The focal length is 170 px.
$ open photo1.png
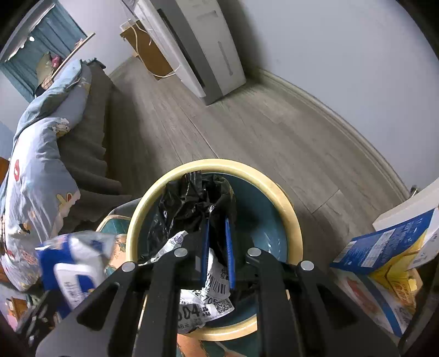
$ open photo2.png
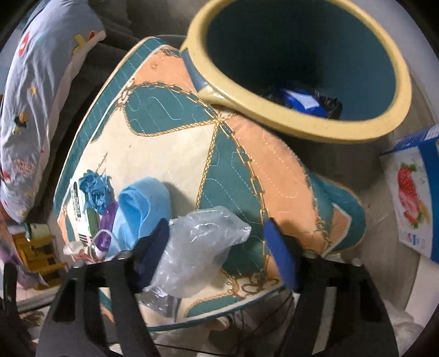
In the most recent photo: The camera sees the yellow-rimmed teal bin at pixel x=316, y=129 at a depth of 10 cm.
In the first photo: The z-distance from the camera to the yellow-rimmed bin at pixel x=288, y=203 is 18 cm.
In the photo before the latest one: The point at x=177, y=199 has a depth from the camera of 13 cm.
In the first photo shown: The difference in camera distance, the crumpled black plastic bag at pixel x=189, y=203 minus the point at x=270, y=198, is -8 cm.
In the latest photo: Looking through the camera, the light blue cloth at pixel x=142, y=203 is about 12 cm away.
